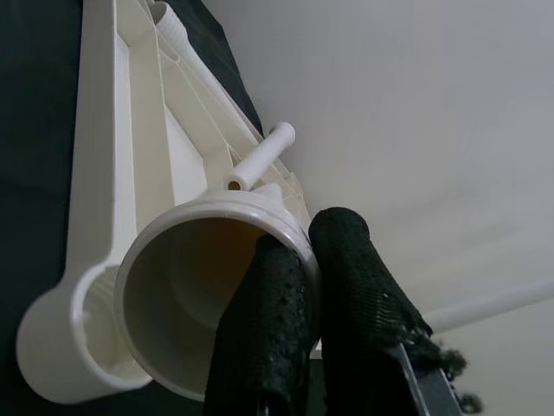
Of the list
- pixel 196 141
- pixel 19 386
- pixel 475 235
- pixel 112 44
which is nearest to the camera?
pixel 19 386

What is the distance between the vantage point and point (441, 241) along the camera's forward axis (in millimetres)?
695

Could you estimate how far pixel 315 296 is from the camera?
0.073 metres

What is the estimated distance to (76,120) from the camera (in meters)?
0.215

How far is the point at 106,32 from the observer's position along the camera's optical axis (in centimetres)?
25.2

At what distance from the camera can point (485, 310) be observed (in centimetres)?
66.7

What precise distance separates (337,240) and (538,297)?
2.169 ft

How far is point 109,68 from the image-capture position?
0.231 m

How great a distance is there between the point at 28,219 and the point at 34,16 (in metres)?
0.152

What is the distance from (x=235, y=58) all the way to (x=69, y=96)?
2.135 feet

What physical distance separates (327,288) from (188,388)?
0.141ft

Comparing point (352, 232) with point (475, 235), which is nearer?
point (352, 232)

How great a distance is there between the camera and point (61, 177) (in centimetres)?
18.7

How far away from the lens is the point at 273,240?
77 mm

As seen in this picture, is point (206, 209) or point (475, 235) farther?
point (475, 235)

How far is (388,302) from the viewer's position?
0.060 meters

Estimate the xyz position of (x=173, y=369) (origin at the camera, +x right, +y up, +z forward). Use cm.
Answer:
(-2.6, -4.1, 8.7)

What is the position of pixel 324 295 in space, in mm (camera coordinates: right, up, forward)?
(10, -19, 72)

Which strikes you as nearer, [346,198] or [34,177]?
[34,177]

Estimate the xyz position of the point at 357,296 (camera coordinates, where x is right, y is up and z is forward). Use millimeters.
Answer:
(14, -16, 62)

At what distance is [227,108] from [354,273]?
36.1 centimetres

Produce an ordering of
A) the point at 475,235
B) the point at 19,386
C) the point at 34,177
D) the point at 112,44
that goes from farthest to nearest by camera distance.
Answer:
the point at 475,235
the point at 112,44
the point at 34,177
the point at 19,386

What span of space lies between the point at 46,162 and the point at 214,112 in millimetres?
228
